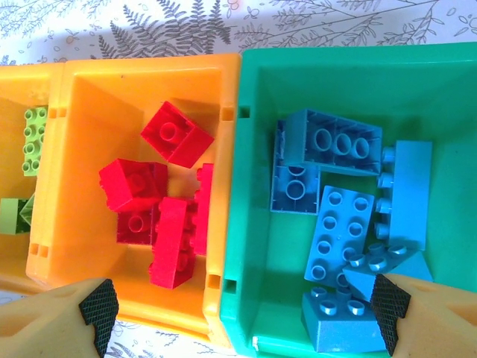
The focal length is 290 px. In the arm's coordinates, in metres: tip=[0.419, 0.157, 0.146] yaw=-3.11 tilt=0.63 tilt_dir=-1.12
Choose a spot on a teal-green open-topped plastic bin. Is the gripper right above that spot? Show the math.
Teal-green open-topped plastic bin: at (414, 91)
Going straight down, the gripper lands at: (290, 248)
Gap right in the image ≈ 0.076 m
Gap up in the image ≈ 0.090 m
Image right, in the arm's axes = (cos(yaw), sin(yaw)) = (cos(-3.11), sin(-3.11)) = (-1.000, -0.032)
Image up, in the arm's axes = (-sin(yaw), cos(yaw)) = (0.032, -1.000)
Move = gap right × image right + gap up × image up = 0.076 × (-1.000, -0.032) + 0.090 × (0.032, -1.000) = (-0.073, -0.092) m
New position = tip + move = (0.419, 0.157) + (-0.073, -0.092) = (0.346, 0.065) m
Distance to move = √((-0.073)² + (-0.092)²) = 0.117 m
Lined up (within 0.02 m)? 0.117 ≥ 0.02, so no
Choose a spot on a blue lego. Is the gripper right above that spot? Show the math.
Blue lego: at (401, 206)
Going straight down, the gripper lands at: (290, 248)
Gap right in the image ≈ 0.068 m
Gap up in the image ≈ 0.028 m
Image right, in the arm's axes = (cos(yaw), sin(yaw)) = (cos(-3.11), sin(-3.11)) = (-1.000, -0.032)
Image up, in the arm's axes = (-sin(yaw), cos(yaw)) = (0.032, -1.000)
Move = gap right × image right + gap up × image up = 0.068 × (-1.000, -0.032) + 0.028 × (0.032, -1.000) = (-0.067, -0.030) m
New position = tip + move = (0.419, 0.157) + (-0.067, -0.030) = (0.352, 0.127) m
Distance to move = √((-0.067)² + (-0.030)²) = 0.073 m
Lined up (within 0.02 m)? 0.073 ≥ 0.02, so no
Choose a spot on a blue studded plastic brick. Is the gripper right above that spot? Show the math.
Blue studded plastic brick: at (346, 209)
Going straight down, the gripper lands at: (290, 248)
Gap right in the image ≈ 0.039 m
Gap up in the image ≈ 0.027 m
Image right, in the arm's axes = (cos(yaw), sin(yaw)) = (cos(-3.11), sin(-3.11)) = (-1.000, -0.032)
Image up, in the arm's axes = (-sin(yaw), cos(yaw)) = (0.032, -1.000)
Move = gap right × image right + gap up × image up = 0.039 × (-1.000, -0.032) + 0.027 × (0.032, -1.000) = (-0.038, -0.028) m
New position = tip + move = (0.419, 0.157) + (-0.038, -0.028) = (0.381, 0.129) m
Distance to move = √((-0.038)² + (-0.028)²) = 0.047 m
Lined up (within 0.02 m)? 0.047 ≥ 0.02, so no
